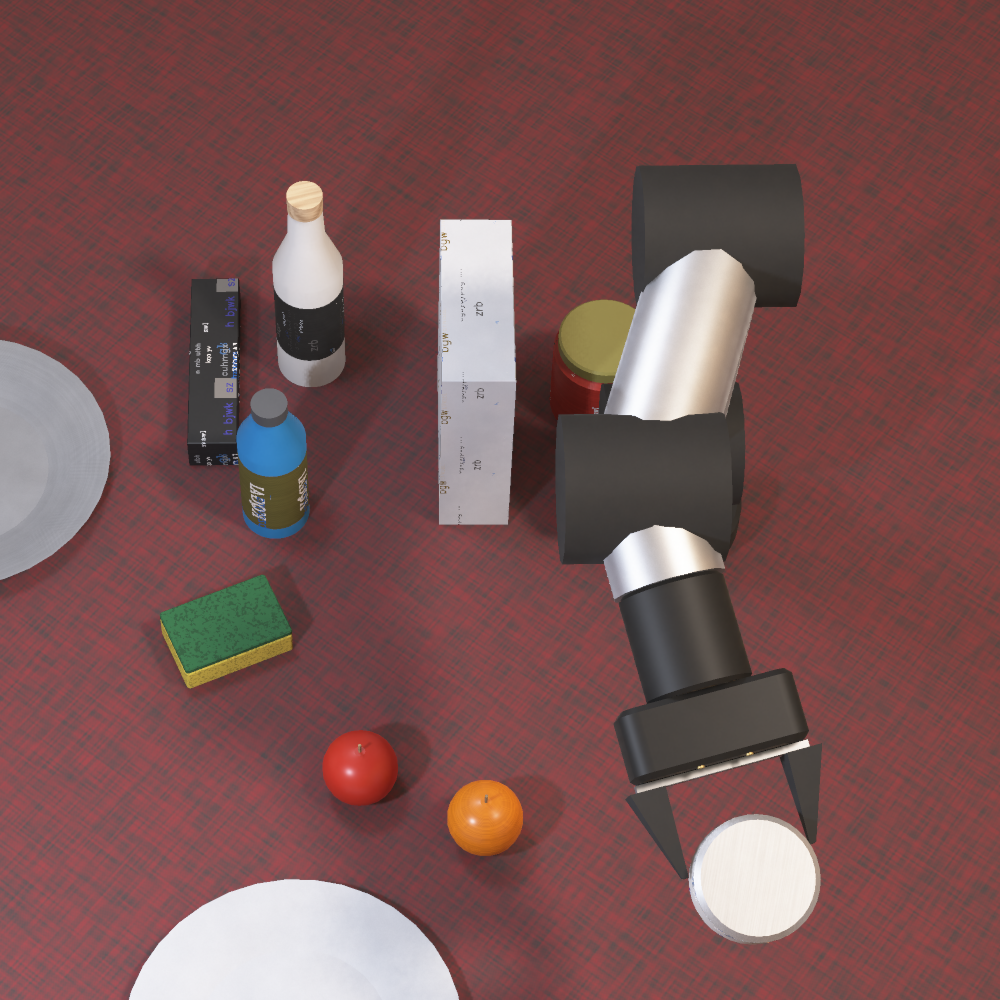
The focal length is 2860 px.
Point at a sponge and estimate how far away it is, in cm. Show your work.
Pixel: (226, 631)
Edges: (171, 651), (281, 609)
Span in pixels = sqrt((281 - 171)^2 + (651 - 609)^2) = 118 px
True span: about 9.8 cm
Distance = focal length * true span / span in pixels = 2860 * 9.8 / 118 = 237.5 cm
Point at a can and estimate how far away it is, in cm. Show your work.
Pixel: (754, 879)
Edges: (708, 925), (800, 833)
Span in pixels = sqrt((800 - 708)^2 + (925 - 833)^2) = 130 px
True span: about 8.7 cm
Distance = focal length * true span / span in pixels = 2860 * 8.7 / 130 = 191.4 cm
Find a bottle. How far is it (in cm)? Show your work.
Pixel: (273, 467)
Edges: (239, 465), (306, 461)
Span in pixels = sqrt((306 - 239)^2 + (465 - 461)^2) = 67 px
True span: about 5.5 cm
Distance = focal length * true span / span in pixels = 2860 * 5.5 / 67 = 234.8 cm
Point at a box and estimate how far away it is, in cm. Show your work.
Pixel: (214, 372)
Edges: (189, 371), (239, 372)
Span in pixels = sqrt((239 - 189)^2 + (372 - 371)^2) = 50 px
True span: about 4.4 cm
Distance = focal length * true span / span in pixels = 2860 * 4.4 / 50 = 251.7 cm
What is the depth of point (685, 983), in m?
2.235
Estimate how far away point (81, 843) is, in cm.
228.5
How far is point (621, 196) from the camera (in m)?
2.664
